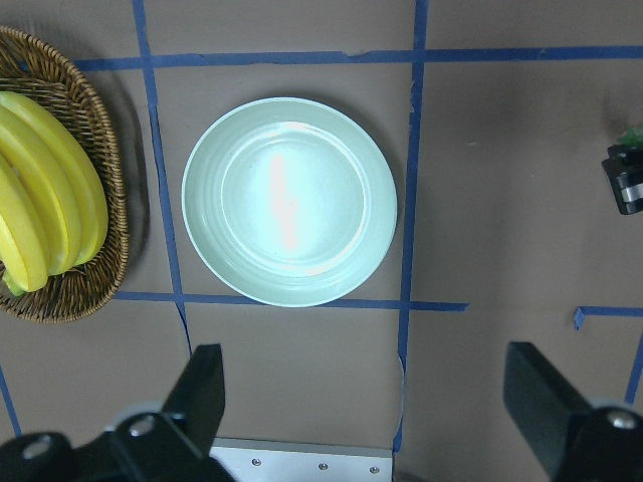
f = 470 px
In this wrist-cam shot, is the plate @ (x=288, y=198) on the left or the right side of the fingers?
left

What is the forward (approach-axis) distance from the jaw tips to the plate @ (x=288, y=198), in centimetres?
28.9 cm

